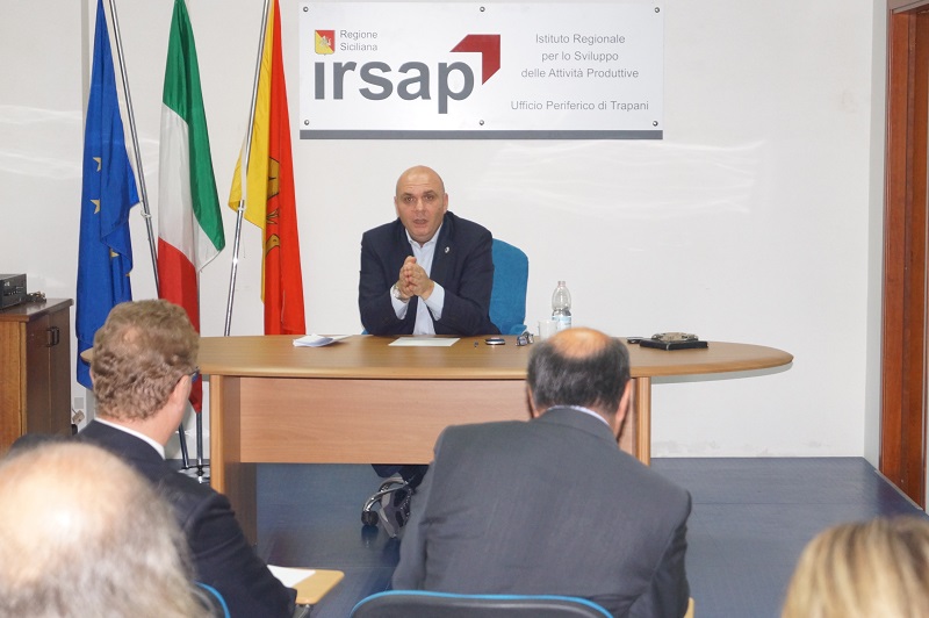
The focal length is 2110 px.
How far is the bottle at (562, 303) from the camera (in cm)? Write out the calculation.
Opposite edges: (561, 280), (562, 330)
Real size ≈ 17.0 cm
Apparent size = √((562 − 561)² + (330 − 280)²) = 50 px
Distance from the camera = focal length × real size ÷ apparent size = 2110 × 17.0 ÷ 50 = 717.4 cm
